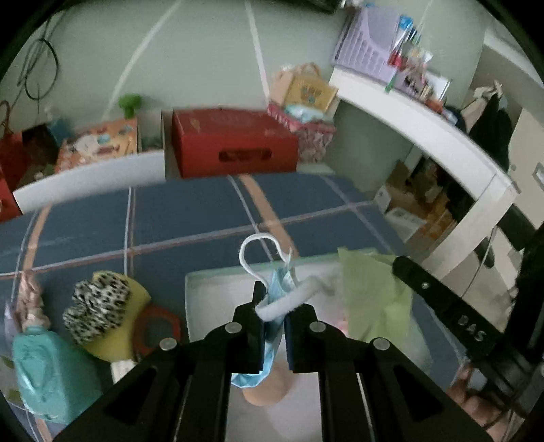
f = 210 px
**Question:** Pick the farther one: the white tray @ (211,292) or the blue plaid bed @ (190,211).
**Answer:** the blue plaid bed

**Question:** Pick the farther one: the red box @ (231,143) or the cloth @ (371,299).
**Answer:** the red box

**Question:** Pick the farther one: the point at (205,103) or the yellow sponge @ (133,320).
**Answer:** the point at (205,103)

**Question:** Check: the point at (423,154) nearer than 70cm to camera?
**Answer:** no

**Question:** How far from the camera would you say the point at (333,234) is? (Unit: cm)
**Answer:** around 37.1cm

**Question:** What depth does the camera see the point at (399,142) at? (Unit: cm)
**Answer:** around 124.7cm

